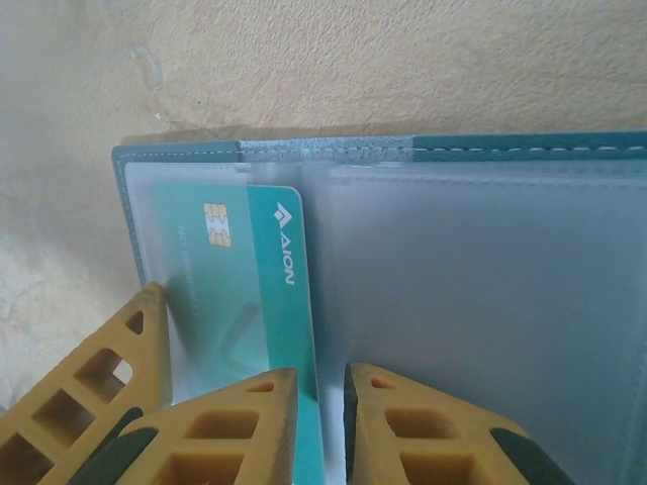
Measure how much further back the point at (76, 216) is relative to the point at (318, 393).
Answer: 2.4 inches
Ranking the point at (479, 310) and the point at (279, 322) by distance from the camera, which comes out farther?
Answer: the point at (279, 322)
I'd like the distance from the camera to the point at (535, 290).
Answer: 2.7 inches
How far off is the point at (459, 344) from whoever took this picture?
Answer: 3.1 inches
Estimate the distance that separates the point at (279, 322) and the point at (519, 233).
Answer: 2.3 inches
